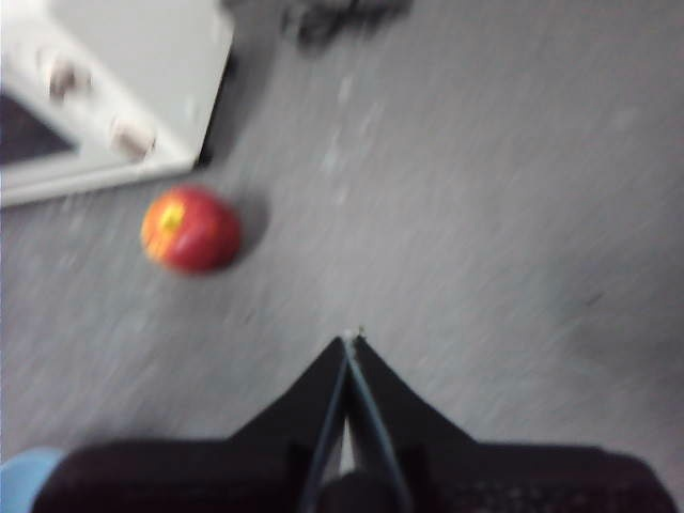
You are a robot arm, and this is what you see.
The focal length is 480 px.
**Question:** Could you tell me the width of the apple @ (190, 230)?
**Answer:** ~8.0 cm.

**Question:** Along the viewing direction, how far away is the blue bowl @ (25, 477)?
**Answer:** ~33.5 cm.

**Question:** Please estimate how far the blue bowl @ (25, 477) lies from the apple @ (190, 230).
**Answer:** ~20.7 cm.

